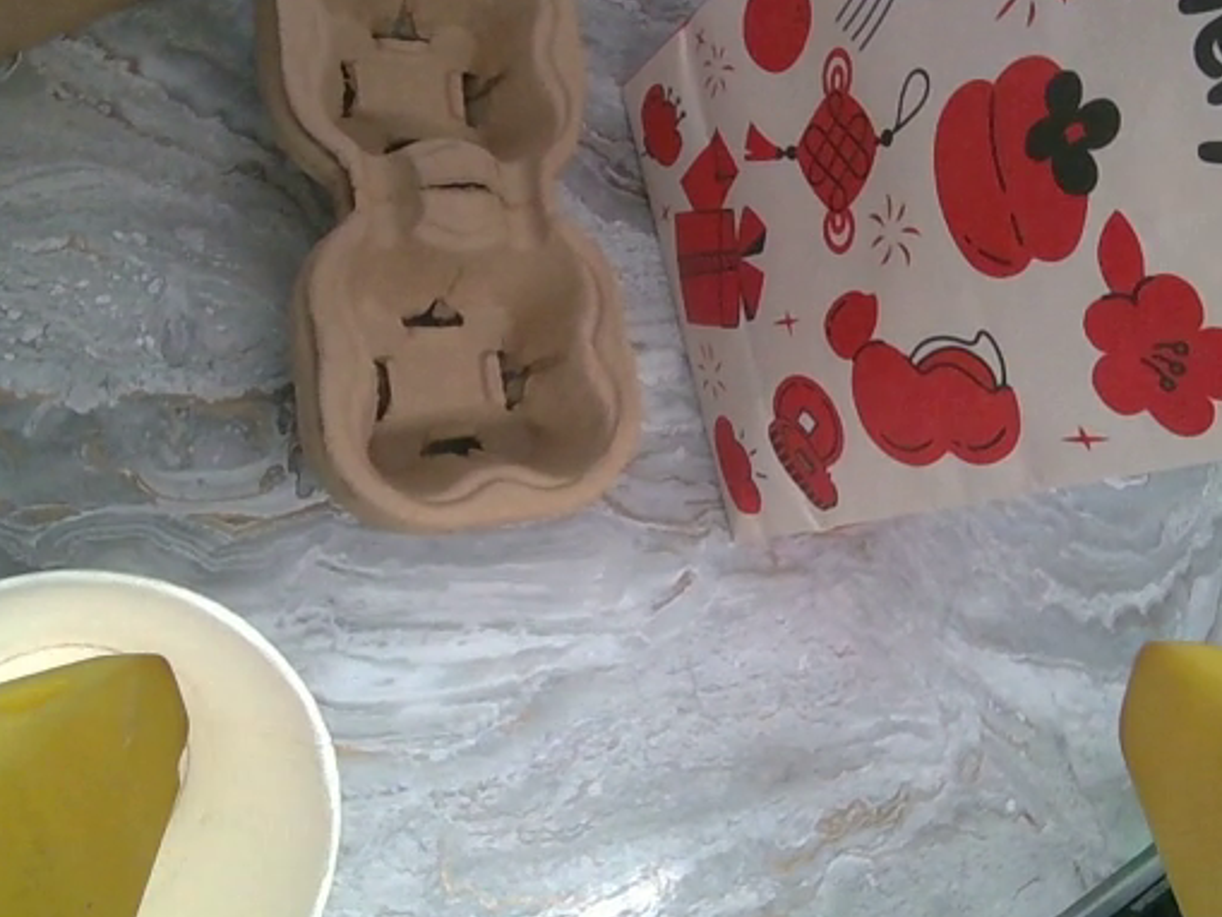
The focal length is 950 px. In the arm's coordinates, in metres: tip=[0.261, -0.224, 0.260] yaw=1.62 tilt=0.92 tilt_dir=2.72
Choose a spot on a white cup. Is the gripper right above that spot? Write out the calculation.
White cup: pixel (265, 735)
Where the gripper would land: (247, 686)
Error right in the image ≈ -0.016 m
Error up in the image ≈ -0.008 m
Image right, in the arm's axes = (cos(yaw), sin(yaw)) = (cos(1.62), sin(1.62)) = (-0.049, 0.999)
Image up, in the arm's axes = (-sin(yaw), cos(yaw)) = (-0.999, -0.049)
Move = error right × image right + error up × image up = -0.016 × (-0.049, 0.999) + (-0.008) × (-0.999, -0.049) = (0.009, -0.016) m
Target = tip + move = (0.261, -0.224) + (0.009, -0.016) = (0.270, -0.240) m
Length of the move = √(0.009² + (-0.016)²) = 0.018 m
Lined up (within 0.02 m)? 0.018 < 0.02, so yes
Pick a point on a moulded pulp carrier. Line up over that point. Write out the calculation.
Moulded pulp carrier: pixel (442, 231)
Where the gripper would land: (247, 686)
Error right in the image ≈ 0.032 m
Error up in the image ≈ 0.138 m
Image right, in the arm's axes = (cos(yaw), sin(yaw)) = (cos(1.62), sin(1.62)) = (-0.049, 0.999)
Image up, in the arm's axes = (-sin(yaw), cos(yaw)) = (-0.999, -0.049)
Move = error right × image right + error up × image up = 0.032 × (-0.049, 0.999) + 0.138 × (-0.999, -0.049) = (-0.139, 0.025) m
Target = tip + move = (0.261, -0.224) + (-0.139, 0.025) = (0.122, -0.199) m
Length of the move = √((-0.139)² + 0.025²) = 0.141 m
Lined up already (within 0.02 m)? 0.141 ≥ 0.02, so no
